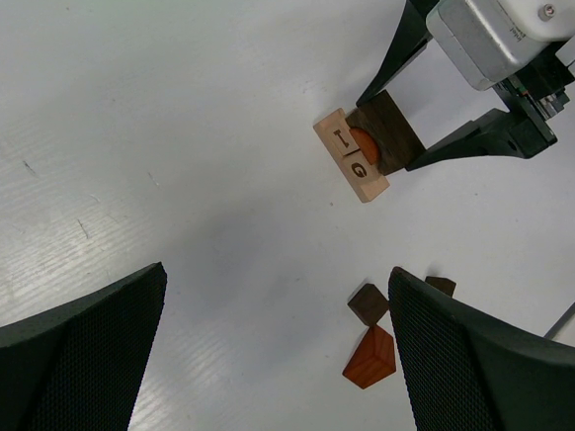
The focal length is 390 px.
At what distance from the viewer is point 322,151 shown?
0.371m

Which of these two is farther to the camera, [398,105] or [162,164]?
[398,105]

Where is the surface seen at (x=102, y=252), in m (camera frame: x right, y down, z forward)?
(-0.143, 0.029, 0.297)

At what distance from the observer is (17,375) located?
7.0 cm

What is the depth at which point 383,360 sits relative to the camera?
34.5 cm

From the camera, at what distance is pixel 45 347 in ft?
0.256

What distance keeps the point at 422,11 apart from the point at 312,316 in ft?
0.834

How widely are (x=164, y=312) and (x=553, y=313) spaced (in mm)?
454

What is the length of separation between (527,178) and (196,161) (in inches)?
15.45

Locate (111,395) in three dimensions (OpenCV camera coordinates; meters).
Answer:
(-0.049, 0.050, 0.105)

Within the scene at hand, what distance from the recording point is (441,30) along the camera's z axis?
0.160m

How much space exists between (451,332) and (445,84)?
1.339ft

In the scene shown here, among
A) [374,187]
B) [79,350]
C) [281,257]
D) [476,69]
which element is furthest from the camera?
[374,187]

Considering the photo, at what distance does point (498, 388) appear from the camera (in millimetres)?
68

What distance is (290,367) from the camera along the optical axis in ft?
1.123

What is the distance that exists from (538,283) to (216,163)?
0.405m

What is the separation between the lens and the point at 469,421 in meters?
0.079

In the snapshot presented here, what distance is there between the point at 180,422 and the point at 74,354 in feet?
0.850

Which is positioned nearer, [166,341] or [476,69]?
[476,69]

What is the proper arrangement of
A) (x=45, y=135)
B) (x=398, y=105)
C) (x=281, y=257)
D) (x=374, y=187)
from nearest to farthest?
1. (x=45, y=135)
2. (x=281, y=257)
3. (x=374, y=187)
4. (x=398, y=105)

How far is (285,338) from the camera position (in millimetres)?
343

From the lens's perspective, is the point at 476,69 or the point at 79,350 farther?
the point at 476,69

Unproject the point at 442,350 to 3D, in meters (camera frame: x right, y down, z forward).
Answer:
(0.038, 0.033, 0.094)
